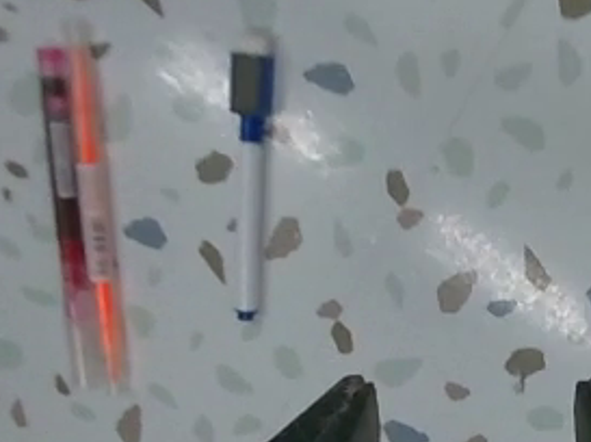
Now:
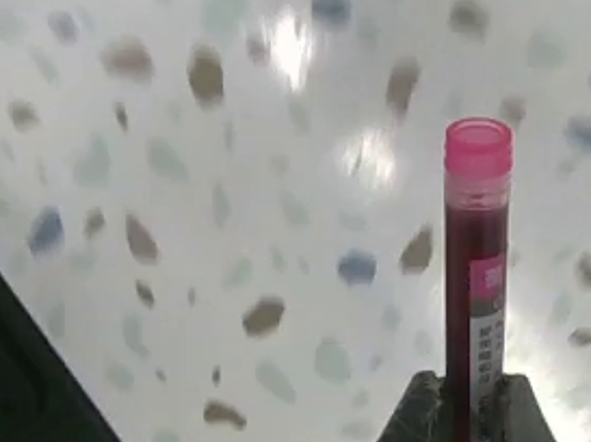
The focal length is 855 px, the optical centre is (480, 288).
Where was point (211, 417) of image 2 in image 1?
out of view
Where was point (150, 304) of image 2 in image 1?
out of view
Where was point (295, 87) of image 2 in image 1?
out of view
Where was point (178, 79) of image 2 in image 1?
out of view
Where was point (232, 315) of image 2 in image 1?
out of view
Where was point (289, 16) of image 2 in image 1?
out of view
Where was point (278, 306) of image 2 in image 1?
out of view
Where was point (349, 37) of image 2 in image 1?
out of view
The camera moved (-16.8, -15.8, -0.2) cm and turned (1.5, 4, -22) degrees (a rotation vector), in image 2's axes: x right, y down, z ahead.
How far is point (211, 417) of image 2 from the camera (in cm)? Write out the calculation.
Match in image 1: out of view, so can't triangulate
Depth by eye ≈ 36.2 cm
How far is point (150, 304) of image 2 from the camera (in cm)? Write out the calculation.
Match in image 1: out of view, so can't triangulate
Depth by eye ≈ 35.8 cm
